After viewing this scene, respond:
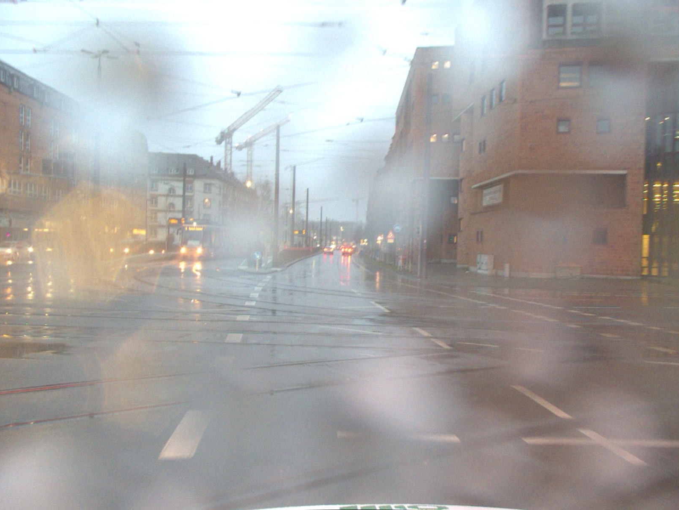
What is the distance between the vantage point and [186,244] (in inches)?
2323

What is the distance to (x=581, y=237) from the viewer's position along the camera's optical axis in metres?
42.8

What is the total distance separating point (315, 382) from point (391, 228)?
60905 mm

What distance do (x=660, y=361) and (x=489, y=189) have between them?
41.9 meters

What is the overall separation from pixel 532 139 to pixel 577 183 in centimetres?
720

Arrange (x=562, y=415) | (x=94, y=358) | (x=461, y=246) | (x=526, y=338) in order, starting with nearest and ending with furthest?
(x=562, y=415) → (x=94, y=358) → (x=526, y=338) → (x=461, y=246)

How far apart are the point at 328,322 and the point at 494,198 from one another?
3715 cm

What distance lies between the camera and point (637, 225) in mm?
41908

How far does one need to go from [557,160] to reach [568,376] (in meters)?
36.9

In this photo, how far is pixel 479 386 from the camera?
308 inches

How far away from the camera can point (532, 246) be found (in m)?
43.5

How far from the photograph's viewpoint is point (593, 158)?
1674 inches

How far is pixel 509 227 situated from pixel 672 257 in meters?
10.0

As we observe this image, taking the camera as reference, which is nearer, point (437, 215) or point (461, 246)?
point (461, 246)

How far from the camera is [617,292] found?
138ft

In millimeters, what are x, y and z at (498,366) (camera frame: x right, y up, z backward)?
(2170, -1458, -9336)

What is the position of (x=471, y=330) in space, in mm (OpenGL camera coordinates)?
(2549, -1376, -13145)

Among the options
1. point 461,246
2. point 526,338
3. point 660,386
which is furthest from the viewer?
point 461,246

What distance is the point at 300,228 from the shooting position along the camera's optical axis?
37112mm

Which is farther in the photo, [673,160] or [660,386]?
[673,160]

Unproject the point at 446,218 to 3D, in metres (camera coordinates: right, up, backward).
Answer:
(11.50, 3.76, -73.07)

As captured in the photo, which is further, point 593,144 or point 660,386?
point 593,144

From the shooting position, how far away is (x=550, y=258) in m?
43.3
